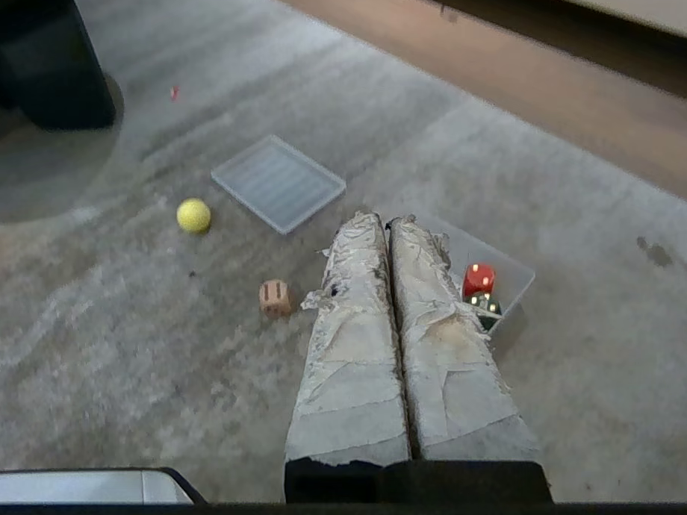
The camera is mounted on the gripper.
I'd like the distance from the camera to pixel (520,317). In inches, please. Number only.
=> 31.5
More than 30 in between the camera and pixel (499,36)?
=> yes
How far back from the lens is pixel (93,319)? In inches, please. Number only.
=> 34.6
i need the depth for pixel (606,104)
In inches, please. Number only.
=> 44.2
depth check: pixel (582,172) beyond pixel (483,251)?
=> yes
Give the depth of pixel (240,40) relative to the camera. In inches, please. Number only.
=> 58.0
